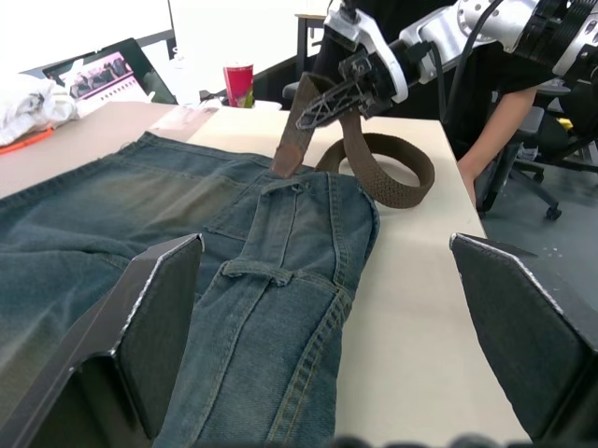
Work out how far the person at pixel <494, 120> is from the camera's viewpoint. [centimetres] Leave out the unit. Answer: 86
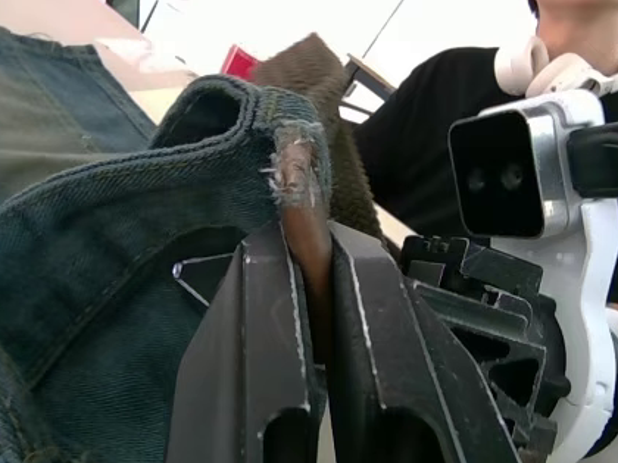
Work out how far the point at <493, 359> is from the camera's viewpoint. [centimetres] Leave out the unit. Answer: 15
